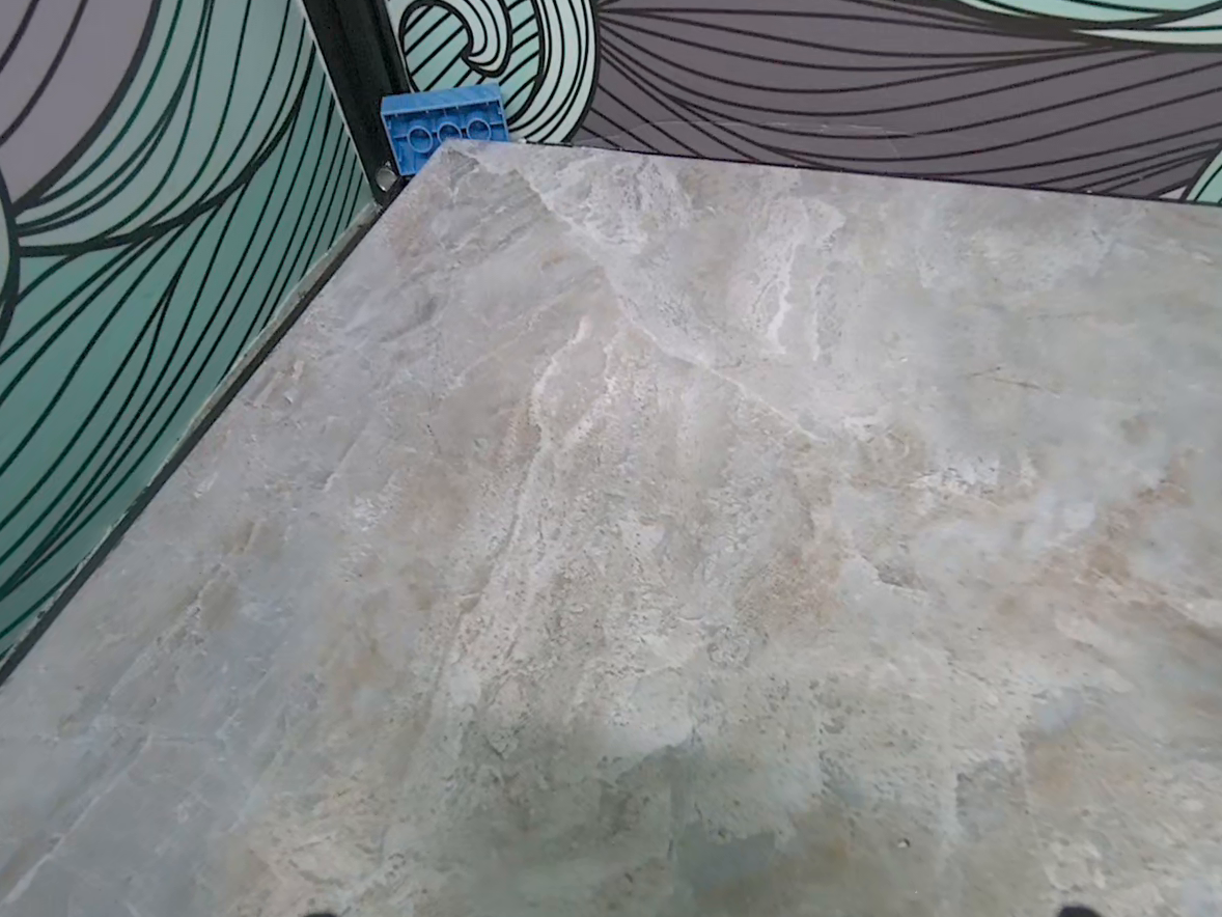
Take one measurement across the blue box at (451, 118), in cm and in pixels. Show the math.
Actual size ≈ 6.8 cm
Edges: (389, 139), (503, 102)
Apparent size = √((503 − 389)² + (139 − 102)²) = 120 px
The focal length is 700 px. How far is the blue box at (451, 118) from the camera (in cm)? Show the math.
Depth = focal length × actual size ÷ apparent size = 700 × 6.8 ÷ 120 = 39.7 cm
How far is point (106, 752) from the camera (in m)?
0.198
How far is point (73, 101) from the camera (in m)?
0.258
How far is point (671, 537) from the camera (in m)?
0.231
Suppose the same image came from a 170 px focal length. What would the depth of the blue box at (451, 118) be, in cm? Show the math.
Depth = focal length × actual size ÷ apparent size = 170 × 6.8 ÷ 120 = 9.6 cm
